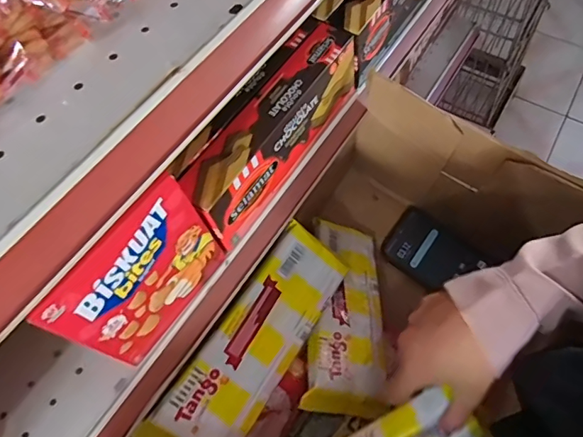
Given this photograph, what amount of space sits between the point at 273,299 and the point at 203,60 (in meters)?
0.276

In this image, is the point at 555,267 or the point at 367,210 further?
the point at 367,210

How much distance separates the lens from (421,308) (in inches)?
15.20

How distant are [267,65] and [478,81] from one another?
40.52 inches

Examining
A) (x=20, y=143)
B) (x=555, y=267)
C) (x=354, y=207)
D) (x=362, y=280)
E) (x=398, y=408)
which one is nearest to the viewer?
(x=20, y=143)

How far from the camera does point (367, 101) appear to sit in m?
0.496

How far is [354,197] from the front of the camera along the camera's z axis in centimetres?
65.1

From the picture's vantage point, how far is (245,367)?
1.531ft

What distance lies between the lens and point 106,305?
1.068 ft

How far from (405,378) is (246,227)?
0.590ft

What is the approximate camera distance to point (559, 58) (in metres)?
1.385

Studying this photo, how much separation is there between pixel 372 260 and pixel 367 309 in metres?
0.071

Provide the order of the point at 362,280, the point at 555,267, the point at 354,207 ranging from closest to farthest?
the point at 555,267, the point at 362,280, the point at 354,207

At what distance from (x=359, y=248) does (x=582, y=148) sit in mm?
1050

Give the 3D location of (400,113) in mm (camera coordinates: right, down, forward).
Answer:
(112, -108, 472)

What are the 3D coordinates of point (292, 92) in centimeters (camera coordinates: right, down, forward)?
(0.1, -10.7, 40.0)

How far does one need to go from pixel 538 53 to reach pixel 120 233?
150.7 cm

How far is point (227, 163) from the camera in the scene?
0.377 metres

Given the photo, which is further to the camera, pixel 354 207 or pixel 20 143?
pixel 354 207

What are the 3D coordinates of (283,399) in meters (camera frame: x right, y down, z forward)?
(-0.005, 0.172, 0.490)

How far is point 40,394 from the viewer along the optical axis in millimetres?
404

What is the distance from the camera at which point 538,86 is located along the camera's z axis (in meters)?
1.343

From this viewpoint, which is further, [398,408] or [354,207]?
[354,207]
